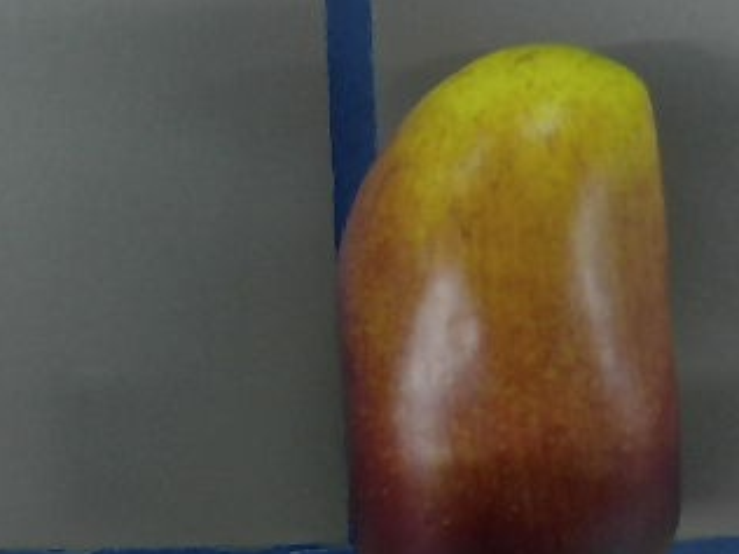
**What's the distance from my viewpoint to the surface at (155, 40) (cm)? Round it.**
Depth: 23 cm.

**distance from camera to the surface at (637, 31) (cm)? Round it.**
The surface at (637, 31) sits about 22 cm away.

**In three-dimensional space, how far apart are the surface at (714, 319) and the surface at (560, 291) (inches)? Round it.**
3 in or so.

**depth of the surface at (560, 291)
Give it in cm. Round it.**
Close to 18 cm.

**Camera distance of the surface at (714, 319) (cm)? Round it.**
23 cm or so.

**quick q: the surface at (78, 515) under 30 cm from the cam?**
yes

